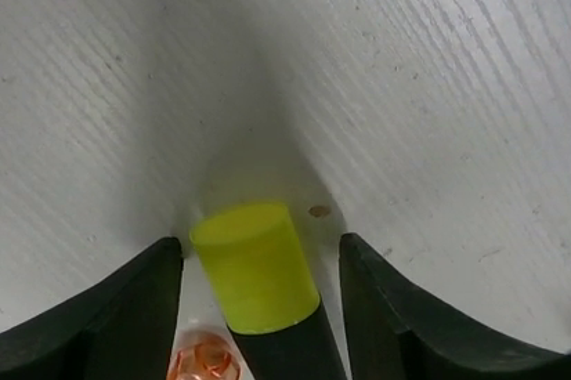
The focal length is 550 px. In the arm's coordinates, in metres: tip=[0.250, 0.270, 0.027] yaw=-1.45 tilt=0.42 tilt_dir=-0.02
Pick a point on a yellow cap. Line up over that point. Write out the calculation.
Yellow cap: pixel (277, 324)
Spot straight below the gripper: (260, 245)
Gap right in the image ≈ 0.004 m
Gap up in the image ≈ -0.012 m
Image right, in the arm's axes = (cos(yaw), sin(yaw)) = (cos(-1.45), sin(-1.45)) = (0.121, -0.993)
Image up, in the arm's axes = (-sin(yaw), cos(yaw)) = (0.993, 0.121)
Move = gap right × image right + gap up × image up = 0.004 × (0.121, -0.993) + (-0.012) × (0.993, 0.121) = (-0.011, -0.005) m
Target = tip + move = (0.250, 0.270) + (-0.011, -0.005) = (0.239, 0.265) m
Distance to move = √((-0.011)² + (-0.005)²) = 0.012 m
Lined up before moving (within 0.02 m)? 0.012 < 0.02, so yes
